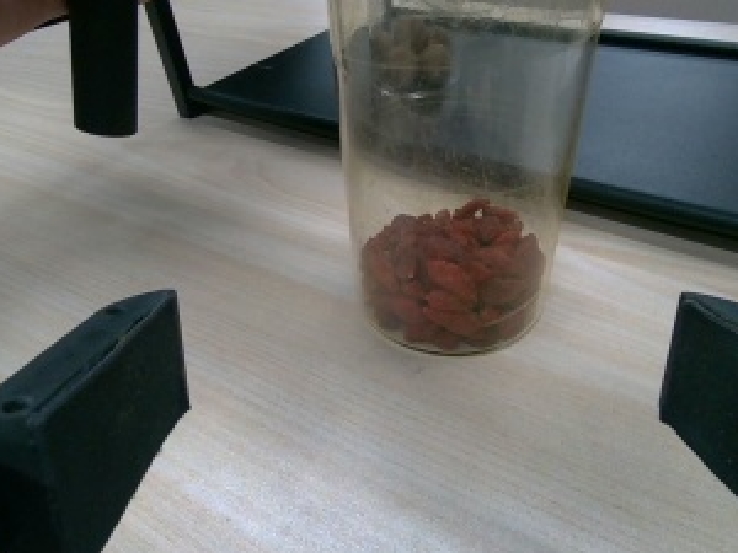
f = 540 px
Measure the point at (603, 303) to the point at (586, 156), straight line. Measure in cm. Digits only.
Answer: 9.1
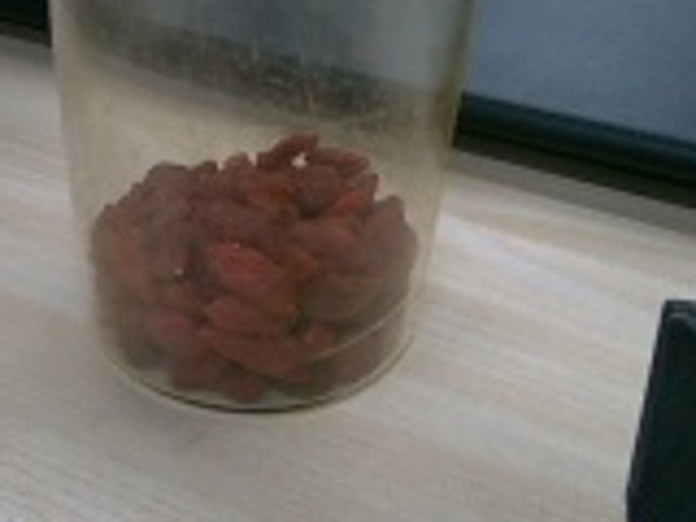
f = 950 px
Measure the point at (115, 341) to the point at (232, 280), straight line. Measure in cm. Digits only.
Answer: 3.1
